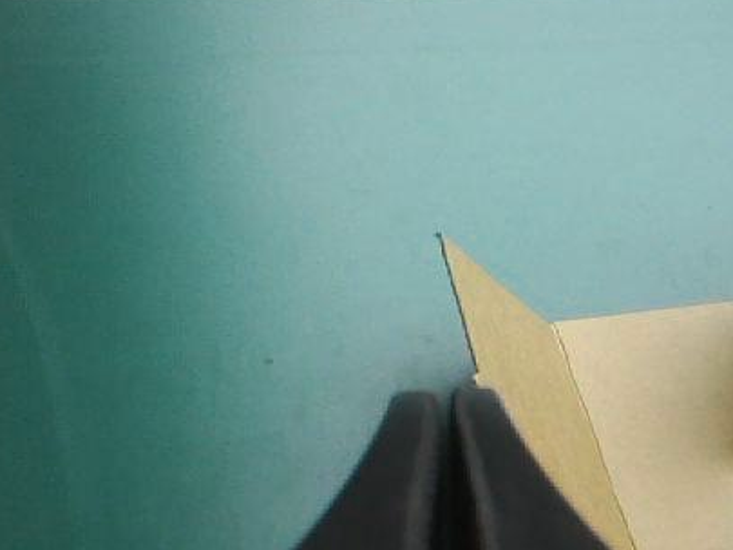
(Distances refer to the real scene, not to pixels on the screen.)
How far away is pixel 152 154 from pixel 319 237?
9.2 centimetres

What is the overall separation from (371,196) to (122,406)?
0.15 meters

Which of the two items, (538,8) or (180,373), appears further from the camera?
(538,8)

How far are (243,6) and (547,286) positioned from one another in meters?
0.24

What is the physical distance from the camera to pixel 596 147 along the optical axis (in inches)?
18.09

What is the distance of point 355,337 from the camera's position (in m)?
0.38

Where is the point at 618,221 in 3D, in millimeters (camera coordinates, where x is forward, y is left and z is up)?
(431, -123, 26)

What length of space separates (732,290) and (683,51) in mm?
173

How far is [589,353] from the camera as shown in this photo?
386 mm

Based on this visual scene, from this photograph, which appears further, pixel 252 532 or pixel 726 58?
pixel 726 58

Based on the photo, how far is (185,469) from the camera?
1.136 ft

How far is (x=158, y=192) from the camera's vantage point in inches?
16.60

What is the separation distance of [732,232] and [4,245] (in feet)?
1.10

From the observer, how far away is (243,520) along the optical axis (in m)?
0.34

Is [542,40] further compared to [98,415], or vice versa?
[542,40]

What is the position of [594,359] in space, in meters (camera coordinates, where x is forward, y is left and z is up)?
(0.384, -0.099, -0.037)

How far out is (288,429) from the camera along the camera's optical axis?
1.173ft

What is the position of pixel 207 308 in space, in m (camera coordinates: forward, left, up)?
(0.387, 0.067, -0.014)

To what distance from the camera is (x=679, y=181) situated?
0.45 metres

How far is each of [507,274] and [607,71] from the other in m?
0.16

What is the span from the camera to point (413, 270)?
406 mm
